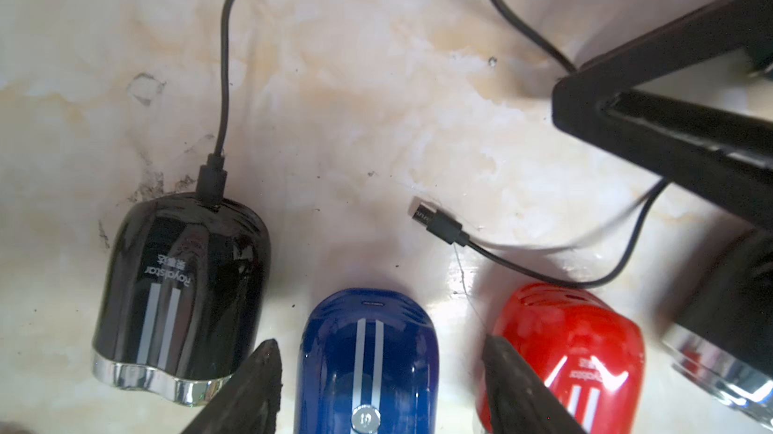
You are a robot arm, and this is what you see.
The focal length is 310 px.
the blue shaver at (366, 365) side-to-side offset from the fingertips:
left 4 millimetres
the black shaver at (183, 282) alignment move from the tool axis:
left 66 millimetres; up 13 millimetres
remaining stroke from fingertips to the loose plug at (434, 223):
48 millimetres
camera range to the red shaver at (567, 352):
111 millimetres
the red shaver at (567, 352) lateral displacement from the fingertips:
right 67 millimetres
forward reach from the gripper tips to the black shaver at (183, 282):
19 millimetres
fingertip plane to the blue shaver at (366, 365):
8 millimetres
sideways and up-down TCP shift to the loose plug at (434, 223):
right 24 millimetres; up 15 millimetres
